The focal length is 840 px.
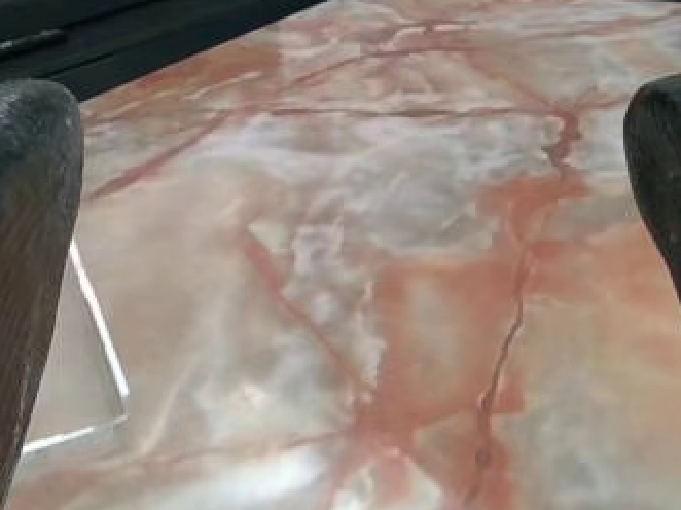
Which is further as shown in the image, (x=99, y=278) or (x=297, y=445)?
(x=99, y=278)

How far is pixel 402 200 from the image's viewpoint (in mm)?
432

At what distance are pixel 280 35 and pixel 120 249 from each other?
1.236ft

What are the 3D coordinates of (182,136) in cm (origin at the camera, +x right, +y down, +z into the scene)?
(-10.3, -7.7, 53.1)

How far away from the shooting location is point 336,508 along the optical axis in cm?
26.4

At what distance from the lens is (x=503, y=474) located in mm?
273

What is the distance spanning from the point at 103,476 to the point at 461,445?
11.7cm

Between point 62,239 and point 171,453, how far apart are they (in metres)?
0.20

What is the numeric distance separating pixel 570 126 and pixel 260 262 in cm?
21.9

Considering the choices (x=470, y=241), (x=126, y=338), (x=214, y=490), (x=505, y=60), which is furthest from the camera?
(x=505, y=60)

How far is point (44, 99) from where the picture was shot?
0.09 meters

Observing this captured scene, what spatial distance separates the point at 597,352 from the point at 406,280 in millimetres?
83

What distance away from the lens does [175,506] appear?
26.7 cm

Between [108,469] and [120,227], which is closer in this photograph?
[108,469]

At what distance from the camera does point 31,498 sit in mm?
271

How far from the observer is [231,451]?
0.28 m

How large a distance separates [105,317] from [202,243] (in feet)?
0.23

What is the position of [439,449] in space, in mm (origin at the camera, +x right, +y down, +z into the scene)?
(31, 61, 283)

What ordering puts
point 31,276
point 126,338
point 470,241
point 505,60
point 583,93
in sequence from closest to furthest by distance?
point 31,276 < point 126,338 < point 470,241 < point 583,93 < point 505,60

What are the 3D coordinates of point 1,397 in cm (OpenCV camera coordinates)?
(-3.0, 1.3, 7.2)

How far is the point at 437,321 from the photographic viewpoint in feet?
1.12

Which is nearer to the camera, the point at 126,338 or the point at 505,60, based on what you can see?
the point at 126,338

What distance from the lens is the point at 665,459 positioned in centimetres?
27.6
